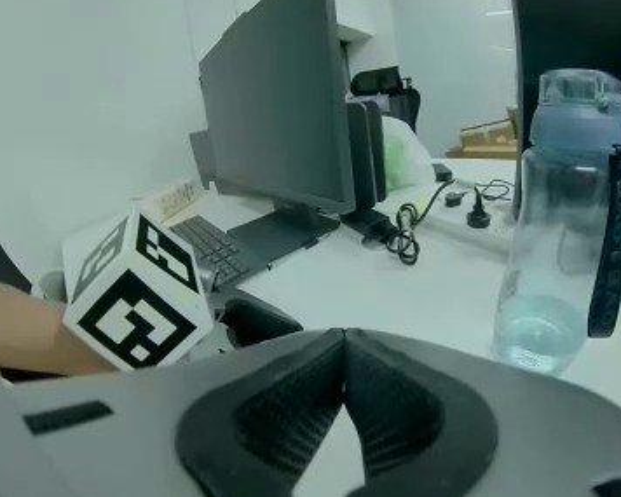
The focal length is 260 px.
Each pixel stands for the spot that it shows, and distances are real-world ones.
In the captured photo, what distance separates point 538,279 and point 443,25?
2.814 meters

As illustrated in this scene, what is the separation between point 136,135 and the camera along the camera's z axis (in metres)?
1.031

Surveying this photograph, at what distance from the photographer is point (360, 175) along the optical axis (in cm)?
53.6

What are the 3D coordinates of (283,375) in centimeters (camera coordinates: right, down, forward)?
(-0.9, 3.9, 7.9)

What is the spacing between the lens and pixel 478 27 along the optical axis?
5.042 feet

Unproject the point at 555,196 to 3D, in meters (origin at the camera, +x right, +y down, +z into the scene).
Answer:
(0.159, -0.029, 0.126)

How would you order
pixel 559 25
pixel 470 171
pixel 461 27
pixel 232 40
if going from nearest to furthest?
pixel 559 25 < pixel 232 40 < pixel 470 171 < pixel 461 27

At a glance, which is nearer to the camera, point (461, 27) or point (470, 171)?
point (470, 171)

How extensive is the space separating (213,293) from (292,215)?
0.384 metres

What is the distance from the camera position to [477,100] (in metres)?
1.887

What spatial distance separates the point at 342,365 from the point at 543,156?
0.179 meters

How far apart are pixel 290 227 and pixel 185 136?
3.233ft

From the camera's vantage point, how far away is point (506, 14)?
1.329 metres

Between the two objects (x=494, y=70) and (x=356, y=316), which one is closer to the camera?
(x=356, y=316)

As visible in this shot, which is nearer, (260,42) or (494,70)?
(260,42)

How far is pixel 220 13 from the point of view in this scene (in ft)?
3.619

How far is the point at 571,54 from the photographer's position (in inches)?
4.85

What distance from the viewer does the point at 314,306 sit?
1.203 ft

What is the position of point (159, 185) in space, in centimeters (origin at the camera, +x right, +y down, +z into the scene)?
(-72.3, -27.6, 116.4)

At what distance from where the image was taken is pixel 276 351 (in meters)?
0.094

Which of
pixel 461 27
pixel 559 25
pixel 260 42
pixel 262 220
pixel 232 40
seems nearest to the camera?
pixel 559 25

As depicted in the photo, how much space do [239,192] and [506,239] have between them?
2.671 ft

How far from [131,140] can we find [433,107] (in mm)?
2516
